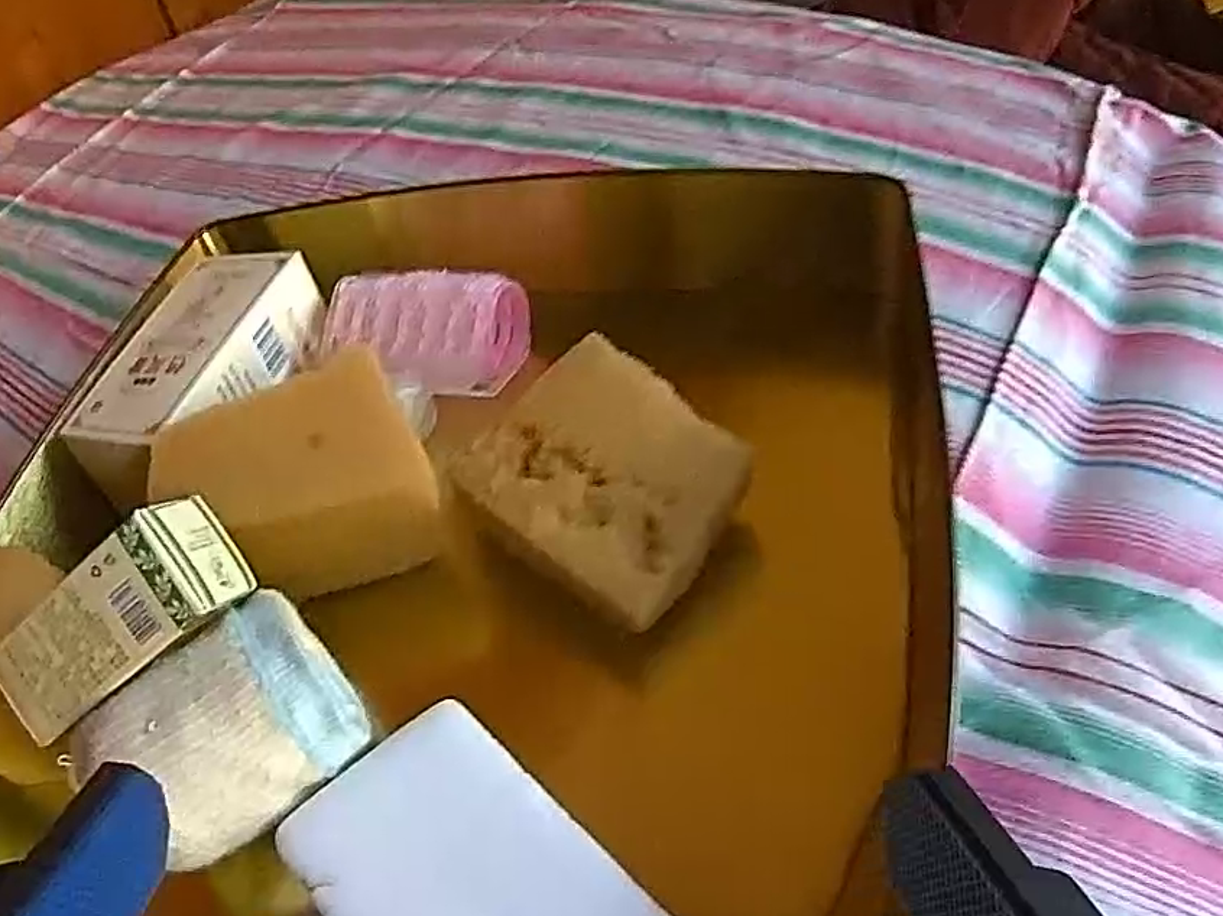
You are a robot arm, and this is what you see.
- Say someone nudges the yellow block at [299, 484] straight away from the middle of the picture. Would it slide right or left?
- left
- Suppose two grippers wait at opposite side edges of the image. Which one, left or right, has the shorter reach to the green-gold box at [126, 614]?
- left
